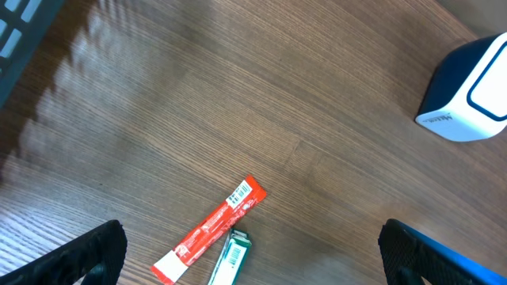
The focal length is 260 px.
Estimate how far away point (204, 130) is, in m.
0.31
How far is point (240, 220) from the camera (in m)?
0.32
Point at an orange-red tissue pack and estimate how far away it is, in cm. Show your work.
Location: (249, 194)
Edge pixels: (201, 223), (217, 239)
Span in pixels = √((217 − 201)² + (239 − 223)²) = 23 px
Actual span ≈ 2.7 cm
Depth = focal length × actual span ÷ span in pixels = 260 × 2.7 ÷ 23 = 30.5 cm
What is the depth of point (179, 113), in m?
0.30
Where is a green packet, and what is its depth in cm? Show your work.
Location: (238, 244)
Edge pixels: (220, 256), (242, 265)
Span in pixels = √((242 − 220)² + (265 − 256)²) = 24 px
Actual span ≈ 2.7 cm
Depth = focal length × actual span ÷ span in pixels = 260 × 2.7 ÷ 24 = 29.2 cm
